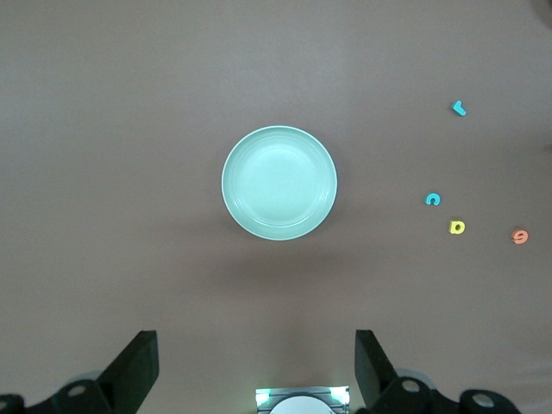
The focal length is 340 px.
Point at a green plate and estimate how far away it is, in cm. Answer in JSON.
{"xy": [279, 172], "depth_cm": 58.2}
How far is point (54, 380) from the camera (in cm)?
68.1
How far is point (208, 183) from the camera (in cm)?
59.2
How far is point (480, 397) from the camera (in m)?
0.096
